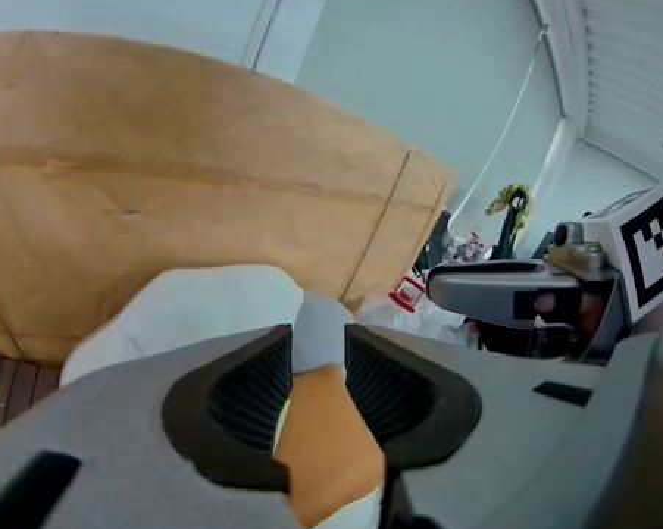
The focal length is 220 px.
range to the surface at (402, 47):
0.590 meters
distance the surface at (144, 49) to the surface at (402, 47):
0.872 meters
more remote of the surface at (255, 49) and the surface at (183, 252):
The surface at (183, 252)
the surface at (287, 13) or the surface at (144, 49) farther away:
The surface at (287, 13)
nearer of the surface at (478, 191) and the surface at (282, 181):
The surface at (282, 181)
